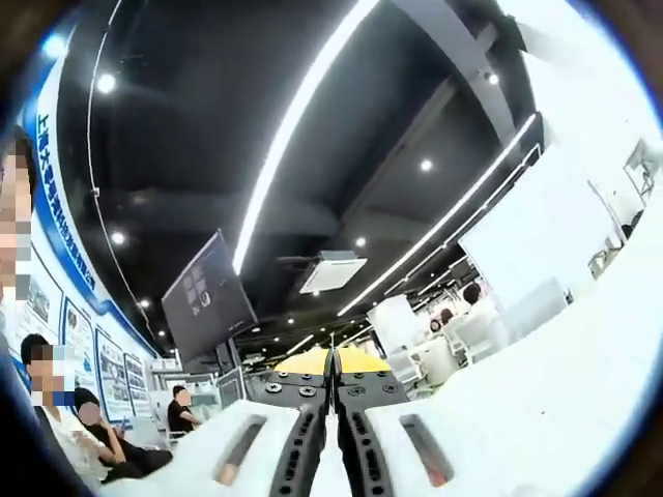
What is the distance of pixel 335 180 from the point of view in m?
2.725

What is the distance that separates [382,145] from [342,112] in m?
0.749

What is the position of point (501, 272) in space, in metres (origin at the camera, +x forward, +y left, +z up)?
(0.880, -0.882, -0.110)

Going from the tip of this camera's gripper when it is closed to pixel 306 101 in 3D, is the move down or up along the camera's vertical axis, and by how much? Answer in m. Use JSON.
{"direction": "up", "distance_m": 1.119}

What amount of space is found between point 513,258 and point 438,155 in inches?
96.05

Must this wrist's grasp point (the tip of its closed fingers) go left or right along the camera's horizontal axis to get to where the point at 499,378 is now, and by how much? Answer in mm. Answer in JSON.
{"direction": "right", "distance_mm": 508}

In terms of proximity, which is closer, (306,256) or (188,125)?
(188,125)

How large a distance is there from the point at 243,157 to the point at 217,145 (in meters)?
0.343

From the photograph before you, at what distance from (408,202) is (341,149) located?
1.549 meters

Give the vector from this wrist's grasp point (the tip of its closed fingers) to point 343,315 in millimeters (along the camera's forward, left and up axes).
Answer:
(5169, -272, -1534)

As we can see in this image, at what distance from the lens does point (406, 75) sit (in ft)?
5.641

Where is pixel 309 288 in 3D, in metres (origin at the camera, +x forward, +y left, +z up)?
(3.659, 0.387, -0.622)

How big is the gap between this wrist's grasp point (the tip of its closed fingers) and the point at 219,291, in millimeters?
695

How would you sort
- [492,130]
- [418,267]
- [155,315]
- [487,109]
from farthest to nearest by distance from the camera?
[418,267], [155,315], [492,130], [487,109]

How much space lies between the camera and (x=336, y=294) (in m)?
4.905

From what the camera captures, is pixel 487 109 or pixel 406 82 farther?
pixel 487 109

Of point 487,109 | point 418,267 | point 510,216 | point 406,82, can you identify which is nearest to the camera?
point 510,216

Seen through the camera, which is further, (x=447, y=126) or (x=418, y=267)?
(x=418, y=267)

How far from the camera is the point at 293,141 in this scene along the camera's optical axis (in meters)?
2.097

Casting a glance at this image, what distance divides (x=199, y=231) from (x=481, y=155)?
15.028 feet

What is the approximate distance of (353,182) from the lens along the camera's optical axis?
285.0 cm

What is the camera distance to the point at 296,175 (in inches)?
96.83

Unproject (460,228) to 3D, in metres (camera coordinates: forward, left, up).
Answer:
(4.815, -3.239, 0.591)

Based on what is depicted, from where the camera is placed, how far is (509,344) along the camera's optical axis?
26.97 inches

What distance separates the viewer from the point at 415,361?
9.424ft

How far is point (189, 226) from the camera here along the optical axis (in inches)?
91.44

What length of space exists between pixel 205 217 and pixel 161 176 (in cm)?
80.2
